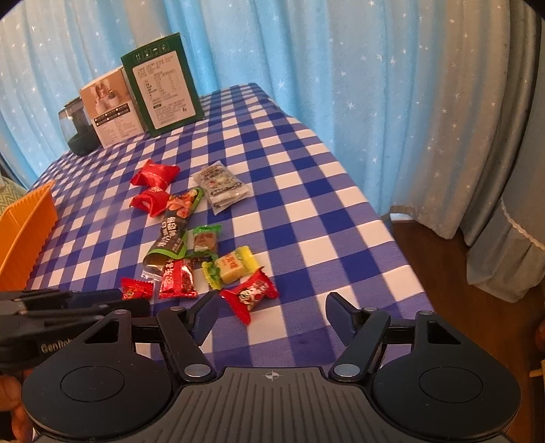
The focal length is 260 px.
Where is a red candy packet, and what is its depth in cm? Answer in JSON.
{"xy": [245, 295], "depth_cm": 18.0}
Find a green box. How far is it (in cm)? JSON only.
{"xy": [157, 73], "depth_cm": 38.9}
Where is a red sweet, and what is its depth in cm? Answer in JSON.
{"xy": [152, 200], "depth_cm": 27.9}
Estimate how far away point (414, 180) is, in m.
0.989
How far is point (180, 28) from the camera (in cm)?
55.9
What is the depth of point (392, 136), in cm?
79.2
